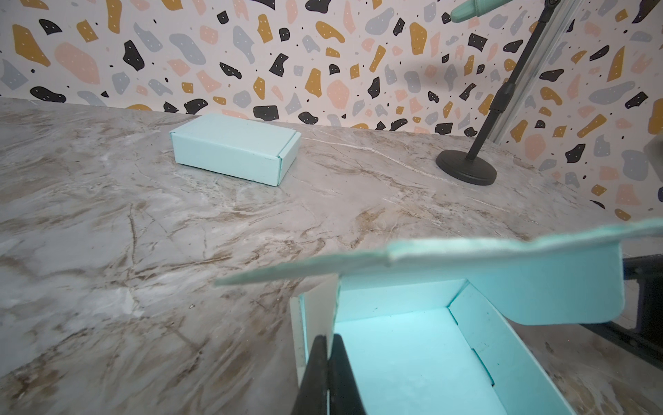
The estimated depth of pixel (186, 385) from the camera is 152 mm.
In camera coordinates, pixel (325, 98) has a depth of 559 mm.
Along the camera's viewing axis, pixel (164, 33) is 429 mm out.
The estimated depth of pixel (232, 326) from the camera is 183 mm.
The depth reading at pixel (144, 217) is 252 mm.
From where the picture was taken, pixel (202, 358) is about 164 mm away.
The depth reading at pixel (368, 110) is 600 mm.
